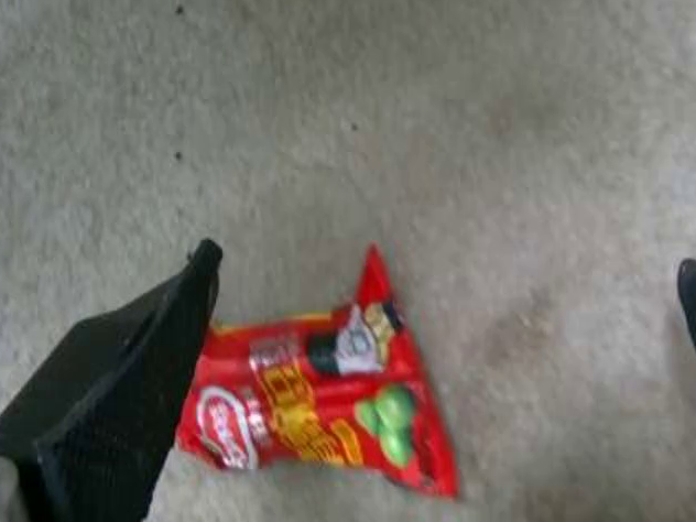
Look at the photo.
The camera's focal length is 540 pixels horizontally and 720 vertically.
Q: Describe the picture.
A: A red packet with yellow lettering and a picture of green balls lies on a speckled grey-beige surface, with black gripper fingers at the left and right edges.
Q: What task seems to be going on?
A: The gripper seems to be reaching to pick up a snack packet from the floor.
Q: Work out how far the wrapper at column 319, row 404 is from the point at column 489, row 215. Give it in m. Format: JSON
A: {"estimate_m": 0.068}
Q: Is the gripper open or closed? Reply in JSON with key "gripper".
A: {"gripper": "open"}
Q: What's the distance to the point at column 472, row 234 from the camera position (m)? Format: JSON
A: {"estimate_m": 0.163}
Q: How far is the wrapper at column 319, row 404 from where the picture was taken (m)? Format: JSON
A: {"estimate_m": 0.149}
